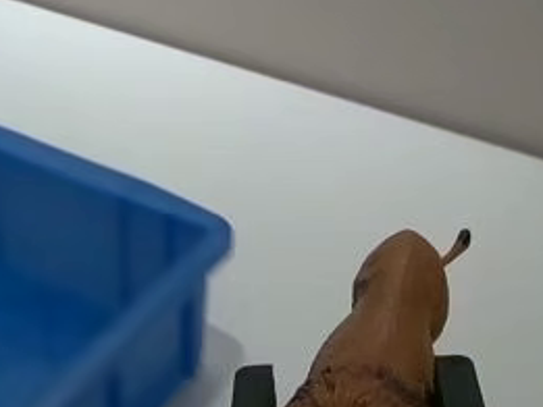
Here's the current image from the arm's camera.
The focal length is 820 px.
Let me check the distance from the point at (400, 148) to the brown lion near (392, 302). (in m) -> 0.348m
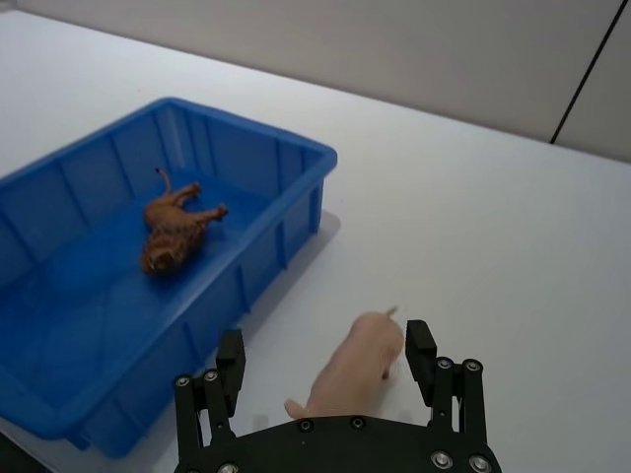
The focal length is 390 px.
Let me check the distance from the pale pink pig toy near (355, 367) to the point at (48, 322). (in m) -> 0.211m
